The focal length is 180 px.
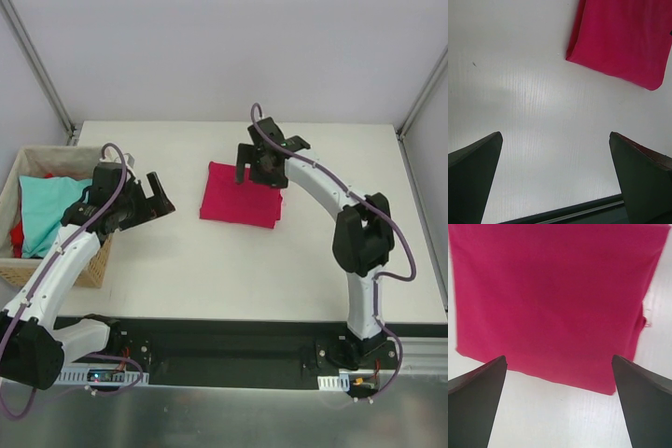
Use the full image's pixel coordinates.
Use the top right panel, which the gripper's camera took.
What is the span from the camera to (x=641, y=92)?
0.42 meters

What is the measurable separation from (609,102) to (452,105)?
286 mm

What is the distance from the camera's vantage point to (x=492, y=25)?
258 mm

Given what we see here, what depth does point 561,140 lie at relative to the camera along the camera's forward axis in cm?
34.5

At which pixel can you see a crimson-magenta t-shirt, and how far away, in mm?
(621, 39), 321 mm

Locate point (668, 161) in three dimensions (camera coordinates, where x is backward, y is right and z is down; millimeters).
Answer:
(-85, 51, 23)

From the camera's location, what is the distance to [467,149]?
102mm

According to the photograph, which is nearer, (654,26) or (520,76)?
(520,76)

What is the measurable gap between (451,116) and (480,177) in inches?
7.40

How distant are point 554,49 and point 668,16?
0.25 metres

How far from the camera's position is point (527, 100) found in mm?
301

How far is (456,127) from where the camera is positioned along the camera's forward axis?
26.1cm

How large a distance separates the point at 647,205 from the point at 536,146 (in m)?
0.25

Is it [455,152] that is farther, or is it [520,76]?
[520,76]

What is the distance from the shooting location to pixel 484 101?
271mm

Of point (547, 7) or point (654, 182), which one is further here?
point (547, 7)

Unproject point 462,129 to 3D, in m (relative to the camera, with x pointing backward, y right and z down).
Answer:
(-0.265, -0.147, 0.026)

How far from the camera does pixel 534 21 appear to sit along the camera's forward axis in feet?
0.93
